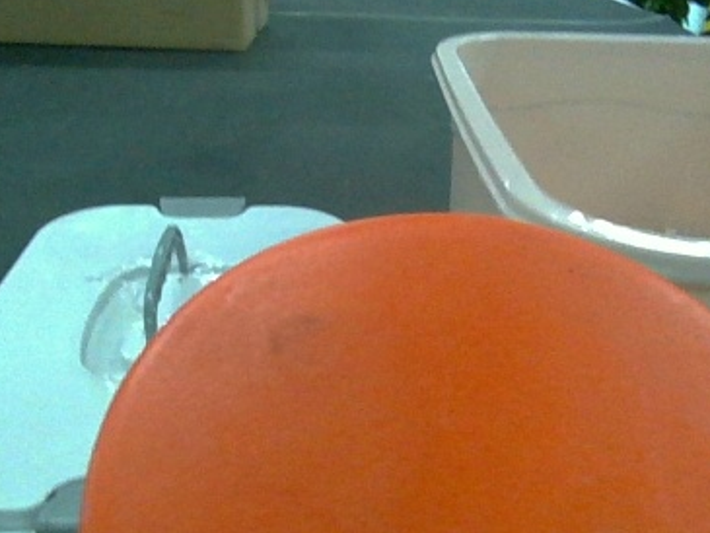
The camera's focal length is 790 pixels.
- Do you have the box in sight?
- yep
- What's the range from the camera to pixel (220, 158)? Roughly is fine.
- The depth is 0.78 metres.
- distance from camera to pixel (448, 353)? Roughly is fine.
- Looks like 0.07 metres.
